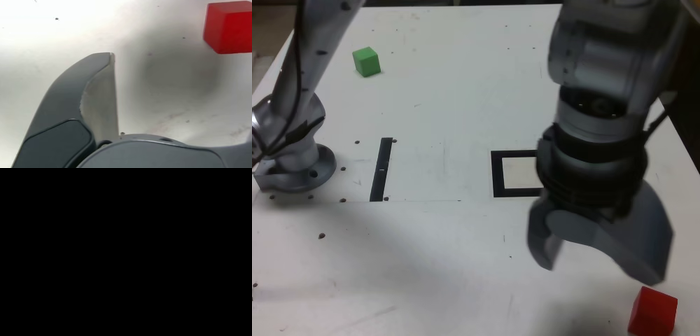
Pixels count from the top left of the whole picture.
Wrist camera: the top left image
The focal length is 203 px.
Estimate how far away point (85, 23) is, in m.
0.221
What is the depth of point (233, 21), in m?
0.177
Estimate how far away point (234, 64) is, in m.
0.245
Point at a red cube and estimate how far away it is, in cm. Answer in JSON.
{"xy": [236, 26], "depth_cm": 17.9}
